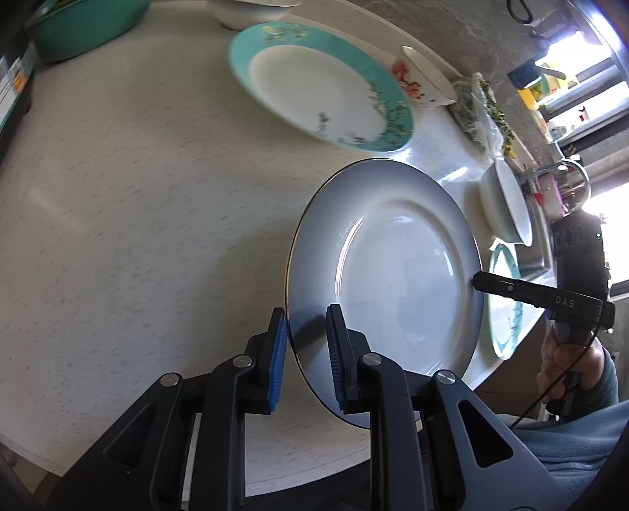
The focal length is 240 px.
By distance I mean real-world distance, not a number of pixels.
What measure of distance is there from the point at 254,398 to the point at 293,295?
63 mm

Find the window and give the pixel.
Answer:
[597,79]

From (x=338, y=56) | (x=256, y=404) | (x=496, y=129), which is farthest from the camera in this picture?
(x=496, y=129)

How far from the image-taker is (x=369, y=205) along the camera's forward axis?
0.16m

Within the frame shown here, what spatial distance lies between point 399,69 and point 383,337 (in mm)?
398

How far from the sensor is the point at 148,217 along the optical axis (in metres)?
0.15

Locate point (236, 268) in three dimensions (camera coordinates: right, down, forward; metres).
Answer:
(-0.052, 0.008, 0.169)

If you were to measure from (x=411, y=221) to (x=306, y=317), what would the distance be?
0.11 meters

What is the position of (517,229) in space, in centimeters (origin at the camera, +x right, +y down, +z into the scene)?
(35.4, -4.7, 29.8)

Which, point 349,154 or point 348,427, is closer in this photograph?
point 348,427

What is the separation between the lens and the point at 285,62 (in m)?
0.23

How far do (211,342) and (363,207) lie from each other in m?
0.14

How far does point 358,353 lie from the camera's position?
8.6 centimetres

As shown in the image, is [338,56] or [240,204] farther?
[338,56]

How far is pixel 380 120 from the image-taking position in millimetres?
273

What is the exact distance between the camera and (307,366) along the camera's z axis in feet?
0.39

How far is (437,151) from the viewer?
0.34 m

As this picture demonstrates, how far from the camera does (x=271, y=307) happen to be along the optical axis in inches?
6.91
